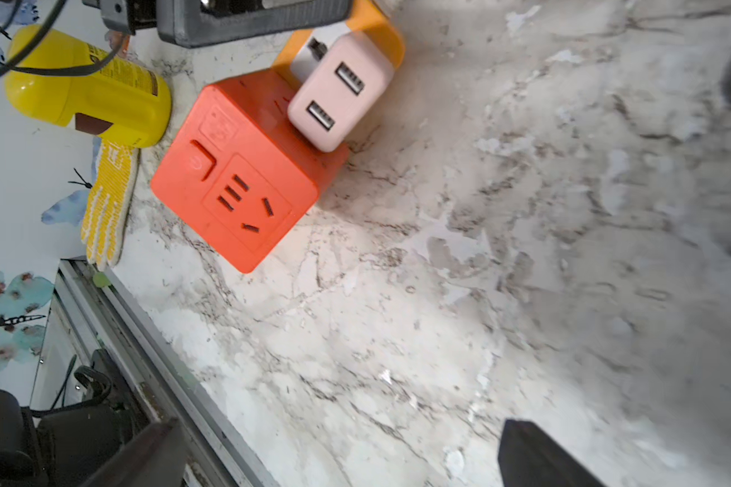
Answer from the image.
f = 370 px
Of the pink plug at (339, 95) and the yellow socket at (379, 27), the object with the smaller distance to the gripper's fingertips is the pink plug.
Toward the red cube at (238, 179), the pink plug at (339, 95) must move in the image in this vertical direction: down.
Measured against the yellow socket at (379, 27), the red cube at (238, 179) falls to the left in the image.
